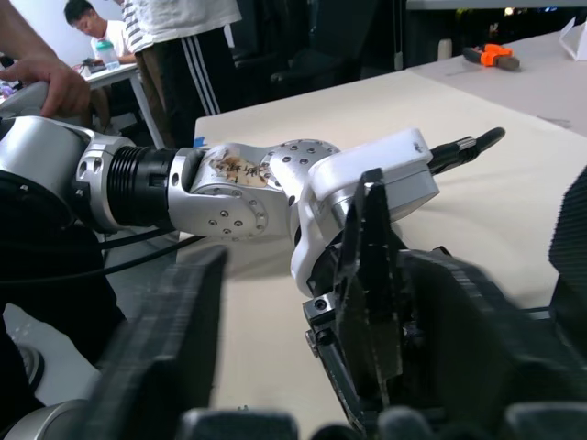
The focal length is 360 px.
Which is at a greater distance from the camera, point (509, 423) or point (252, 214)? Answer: Point (252, 214).
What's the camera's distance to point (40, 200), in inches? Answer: About 8.5 inches.
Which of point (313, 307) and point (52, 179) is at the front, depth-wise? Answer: Point (313, 307).
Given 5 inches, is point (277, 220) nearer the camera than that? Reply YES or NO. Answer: NO.
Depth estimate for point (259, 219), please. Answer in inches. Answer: About 9.2 inches.
